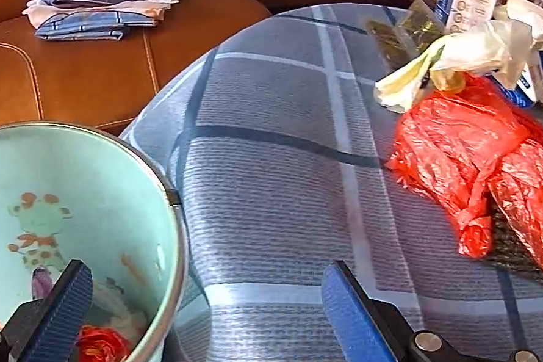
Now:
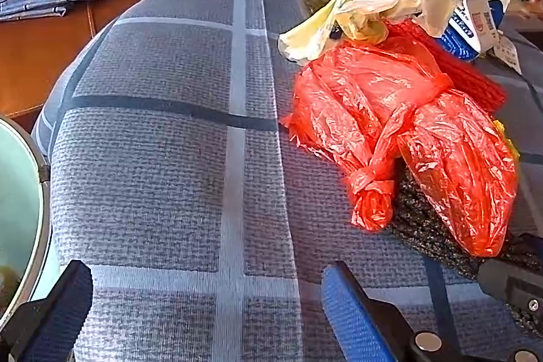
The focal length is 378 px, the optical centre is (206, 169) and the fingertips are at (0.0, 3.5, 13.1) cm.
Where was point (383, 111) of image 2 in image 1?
[477, 159]
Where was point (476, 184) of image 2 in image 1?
out of view
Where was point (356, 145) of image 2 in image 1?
[457, 187]
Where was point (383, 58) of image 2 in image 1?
[472, 110]
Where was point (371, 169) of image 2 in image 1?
[472, 208]
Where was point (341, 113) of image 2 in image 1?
[443, 159]
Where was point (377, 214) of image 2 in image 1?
[480, 244]
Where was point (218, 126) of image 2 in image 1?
[333, 162]
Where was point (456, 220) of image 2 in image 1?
[536, 247]
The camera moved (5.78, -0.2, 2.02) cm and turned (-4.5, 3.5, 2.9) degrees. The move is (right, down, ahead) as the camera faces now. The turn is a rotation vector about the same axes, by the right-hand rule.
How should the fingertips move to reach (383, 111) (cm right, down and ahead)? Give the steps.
Same point in image 1: (477, 159)
Lens distortion: too large to triangulate
Depth by eye ≈ 16.9 cm
Right of the camera ≈ 8.7 cm
Down from the camera ≈ -2.8 cm
From the fingertips = (right, down, depth) - fingertips = (8.7, -2.8, 16.9) - (0.0, 3.5, 13.1) = (8.7, -6.3, 3.8) cm
Would closing now pinch that exact spot? no
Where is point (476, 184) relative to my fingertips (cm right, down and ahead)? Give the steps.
Same point in image 1: out of view, so can't triangulate
Depth by eye ≈ 12.8 cm
Right of the camera ≈ 11.3 cm
Down from the camera ≈ 0.6 cm
From the fingertips = (right, down, depth) - fingertips = (11.3, 0.6, 12.8) - (0.0, 3.5, 13.1) = (11.3, -2.9, -0.3) cm
Would closing now pinch that exact spot? no
